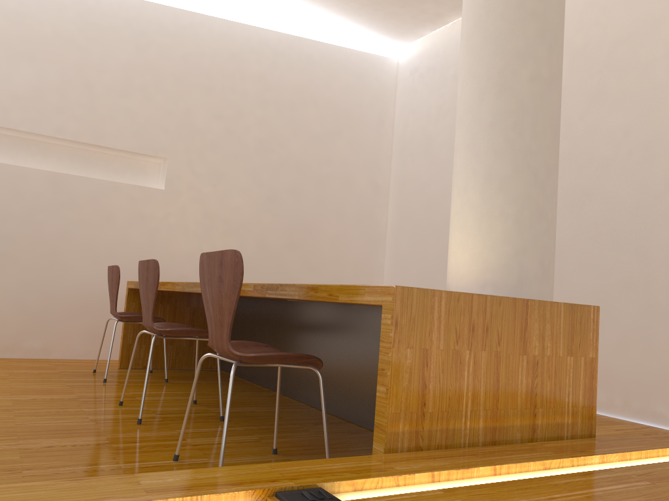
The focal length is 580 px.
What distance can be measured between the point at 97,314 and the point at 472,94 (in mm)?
3344

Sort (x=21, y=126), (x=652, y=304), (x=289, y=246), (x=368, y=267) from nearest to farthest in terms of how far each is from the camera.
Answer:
(x=652, y=304)
(x=21, y=126)
(x=289, y=246)
(x=368, y=267)

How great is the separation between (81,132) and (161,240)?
3.33ft

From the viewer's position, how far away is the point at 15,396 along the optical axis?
2.78 metres

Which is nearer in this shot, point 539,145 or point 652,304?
point 539,145

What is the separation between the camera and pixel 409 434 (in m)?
1.36

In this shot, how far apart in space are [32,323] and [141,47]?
7.58ft

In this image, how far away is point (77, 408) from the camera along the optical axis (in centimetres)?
261

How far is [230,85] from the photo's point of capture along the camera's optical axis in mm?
5053

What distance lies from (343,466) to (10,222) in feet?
12.6

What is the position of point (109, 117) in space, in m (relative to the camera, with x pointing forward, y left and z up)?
(4.53, 1.76, 1.05)

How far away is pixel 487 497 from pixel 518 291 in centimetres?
126

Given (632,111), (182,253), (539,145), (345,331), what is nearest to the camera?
(539,145)

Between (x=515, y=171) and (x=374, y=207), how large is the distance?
354cm

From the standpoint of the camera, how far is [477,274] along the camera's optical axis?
7.37 ft

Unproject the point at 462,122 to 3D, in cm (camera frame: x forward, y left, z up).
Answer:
(240, -53, 53)

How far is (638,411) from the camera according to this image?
11.2 ft

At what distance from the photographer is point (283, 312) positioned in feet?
11.5

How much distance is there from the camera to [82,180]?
442cm

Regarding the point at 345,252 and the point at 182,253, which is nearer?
the point at 182,253

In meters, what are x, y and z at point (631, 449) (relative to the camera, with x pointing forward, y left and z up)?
(1.53, -0.79, -0.53)

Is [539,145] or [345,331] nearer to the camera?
[539,145]

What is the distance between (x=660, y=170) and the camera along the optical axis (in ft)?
11.3
